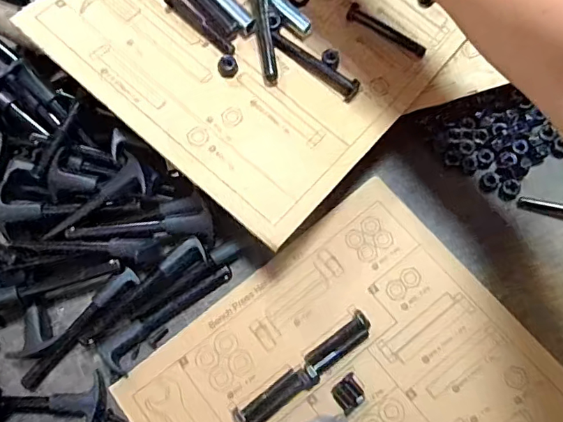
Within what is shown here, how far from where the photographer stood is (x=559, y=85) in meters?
0.28

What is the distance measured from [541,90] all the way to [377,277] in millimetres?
192

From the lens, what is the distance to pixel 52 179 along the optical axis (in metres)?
0.45

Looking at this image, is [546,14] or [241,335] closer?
[546,14]

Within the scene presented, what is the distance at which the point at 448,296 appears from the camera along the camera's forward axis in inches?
15.71

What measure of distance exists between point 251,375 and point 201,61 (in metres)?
0.27

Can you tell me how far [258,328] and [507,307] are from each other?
21.4 cm

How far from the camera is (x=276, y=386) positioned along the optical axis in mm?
384

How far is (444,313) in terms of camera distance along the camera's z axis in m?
0.40

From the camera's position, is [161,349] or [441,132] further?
[441,132]

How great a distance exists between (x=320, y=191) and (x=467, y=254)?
5.56 inches

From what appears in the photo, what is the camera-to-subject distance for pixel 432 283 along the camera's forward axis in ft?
1.33

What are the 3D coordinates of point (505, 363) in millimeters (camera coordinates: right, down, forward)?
(181, 124, 374)

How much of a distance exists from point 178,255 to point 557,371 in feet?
1.07

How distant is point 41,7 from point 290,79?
0.22m

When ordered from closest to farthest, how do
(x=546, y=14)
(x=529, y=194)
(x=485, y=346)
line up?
(x=546, y=14)
(x=485, y=346)
(x=529, y=194)

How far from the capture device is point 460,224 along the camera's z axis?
426 mm

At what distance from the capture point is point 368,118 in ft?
1.40

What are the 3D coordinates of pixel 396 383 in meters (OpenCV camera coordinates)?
(0.095, 0.142, 0.381)

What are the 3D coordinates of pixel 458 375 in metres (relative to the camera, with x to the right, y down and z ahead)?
(0.144, 0.134, 0.378)

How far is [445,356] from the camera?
0.39m

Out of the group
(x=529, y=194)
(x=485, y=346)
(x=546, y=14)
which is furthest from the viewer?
(x=529, y=194)

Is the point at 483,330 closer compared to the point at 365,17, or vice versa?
the point at 483,330
